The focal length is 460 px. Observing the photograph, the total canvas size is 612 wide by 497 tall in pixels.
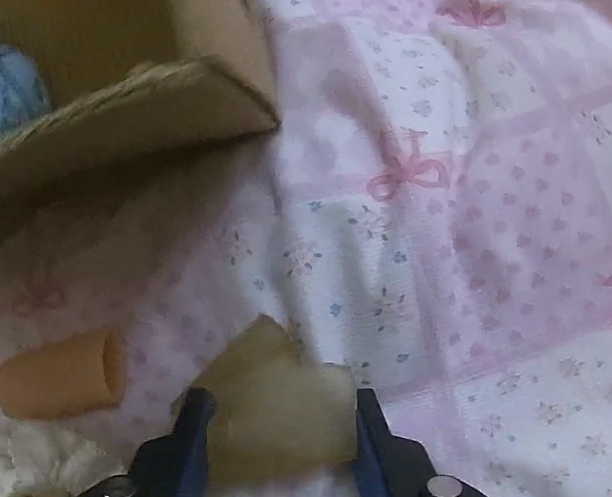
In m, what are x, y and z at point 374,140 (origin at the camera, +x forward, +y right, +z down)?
(0.130, 0.020, -0.032)

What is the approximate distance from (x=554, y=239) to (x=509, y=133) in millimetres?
34

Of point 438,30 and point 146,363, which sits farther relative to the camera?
point 438,30

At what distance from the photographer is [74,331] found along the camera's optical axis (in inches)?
5.28

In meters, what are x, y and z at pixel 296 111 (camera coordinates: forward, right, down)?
(0.141, -0.003, -0.043)

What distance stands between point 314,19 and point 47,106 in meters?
0.10

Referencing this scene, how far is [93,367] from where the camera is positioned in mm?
118

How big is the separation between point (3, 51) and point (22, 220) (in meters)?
0.06

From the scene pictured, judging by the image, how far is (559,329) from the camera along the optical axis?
4.43 inches

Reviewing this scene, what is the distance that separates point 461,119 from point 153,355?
11.6 cm

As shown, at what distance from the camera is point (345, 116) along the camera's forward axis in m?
0.14

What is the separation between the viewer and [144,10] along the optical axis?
0.14 meters

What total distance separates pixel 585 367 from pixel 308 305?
0.264 ft

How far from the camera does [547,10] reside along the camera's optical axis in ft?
0.47

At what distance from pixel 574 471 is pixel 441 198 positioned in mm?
84

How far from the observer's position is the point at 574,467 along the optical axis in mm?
96

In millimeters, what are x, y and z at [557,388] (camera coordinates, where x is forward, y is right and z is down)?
(108, 70, 37)

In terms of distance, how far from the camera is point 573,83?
0.12 metres

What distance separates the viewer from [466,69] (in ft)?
0.46

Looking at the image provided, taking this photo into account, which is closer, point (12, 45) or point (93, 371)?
point (93, 371)

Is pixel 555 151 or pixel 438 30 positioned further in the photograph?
pixel 438 30
